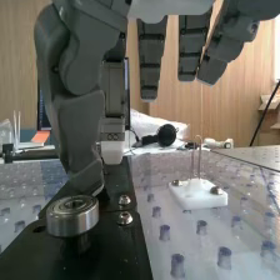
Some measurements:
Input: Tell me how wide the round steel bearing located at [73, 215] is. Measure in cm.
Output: 2.3
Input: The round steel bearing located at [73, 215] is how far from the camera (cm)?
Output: 7.5
